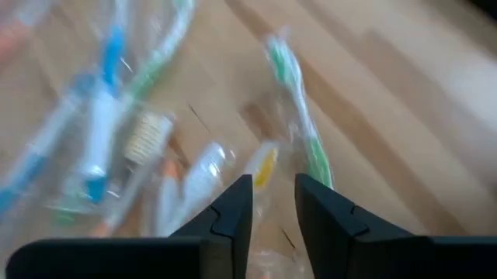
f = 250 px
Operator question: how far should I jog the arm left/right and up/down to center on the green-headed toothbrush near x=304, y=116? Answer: 2.1 centimetres to the right, then 1.3 centimetres up.
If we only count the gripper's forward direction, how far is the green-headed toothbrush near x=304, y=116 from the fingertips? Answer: Approx. 5.8 centimetres.
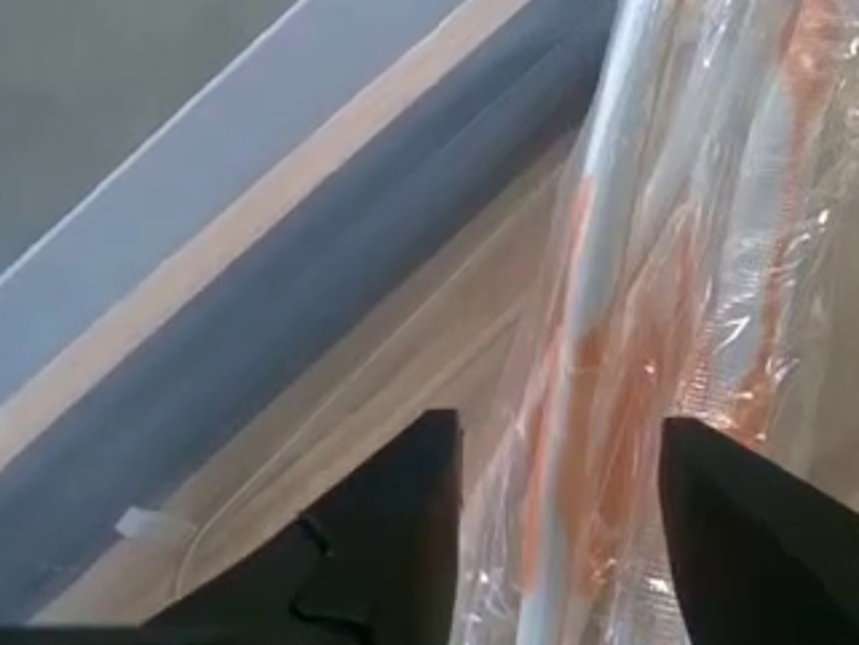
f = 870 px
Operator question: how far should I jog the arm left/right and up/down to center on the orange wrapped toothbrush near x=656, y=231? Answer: 1.5 centimetres to the right, then 2.3 centimetres up.
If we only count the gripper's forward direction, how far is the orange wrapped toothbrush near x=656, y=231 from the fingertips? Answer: Approx. 2.9 centimetres.
